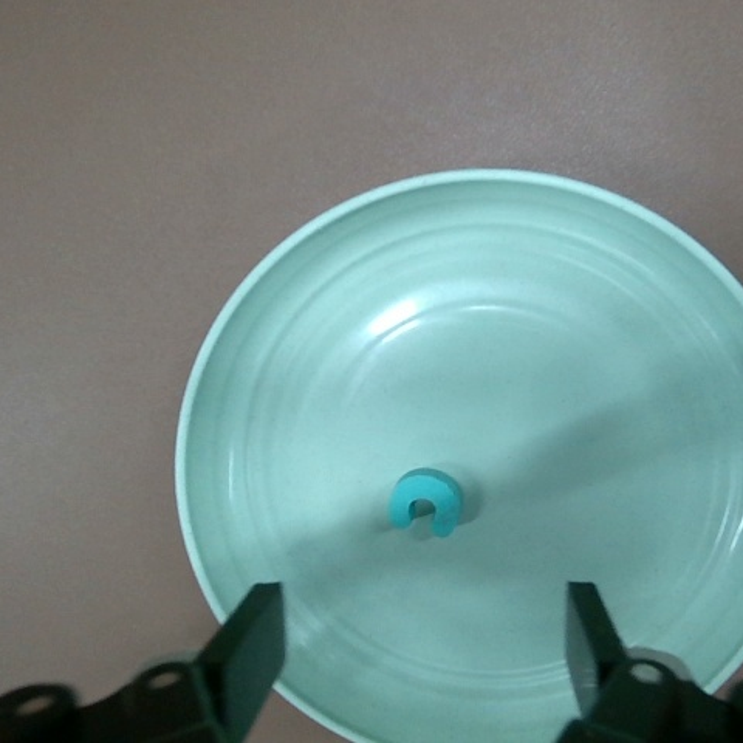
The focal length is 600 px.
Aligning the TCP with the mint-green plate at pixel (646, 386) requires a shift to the right.
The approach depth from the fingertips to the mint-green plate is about 1.5 inches.
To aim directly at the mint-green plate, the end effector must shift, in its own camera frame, up.
